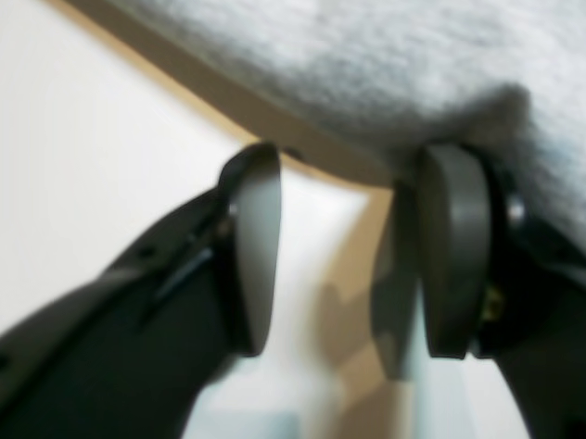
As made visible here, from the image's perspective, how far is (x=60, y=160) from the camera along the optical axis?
125mm

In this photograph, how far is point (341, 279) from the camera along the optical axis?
0.125m

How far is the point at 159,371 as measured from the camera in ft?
0.264

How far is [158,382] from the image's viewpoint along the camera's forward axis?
0.081 m

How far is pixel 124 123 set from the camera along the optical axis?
127mm

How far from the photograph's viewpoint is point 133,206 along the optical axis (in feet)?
0.411

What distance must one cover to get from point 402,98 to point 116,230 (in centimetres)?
7.3

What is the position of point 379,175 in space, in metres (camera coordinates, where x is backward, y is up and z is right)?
(-0.127, 0.011, 0.023)

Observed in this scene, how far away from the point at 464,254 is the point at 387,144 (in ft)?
0.146

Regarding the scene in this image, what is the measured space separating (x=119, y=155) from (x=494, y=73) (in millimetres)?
89

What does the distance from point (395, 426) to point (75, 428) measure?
0.082 m

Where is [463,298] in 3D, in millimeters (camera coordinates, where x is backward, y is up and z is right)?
(-83, -14, 29)

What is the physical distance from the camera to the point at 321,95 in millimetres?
112

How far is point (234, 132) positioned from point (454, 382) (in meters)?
0.084

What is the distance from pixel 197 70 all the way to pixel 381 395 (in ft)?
0.307

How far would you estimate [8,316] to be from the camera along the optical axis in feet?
0.404

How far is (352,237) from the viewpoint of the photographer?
4.95 inches

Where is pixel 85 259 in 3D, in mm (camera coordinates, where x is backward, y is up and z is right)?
(-124, -9, -47)
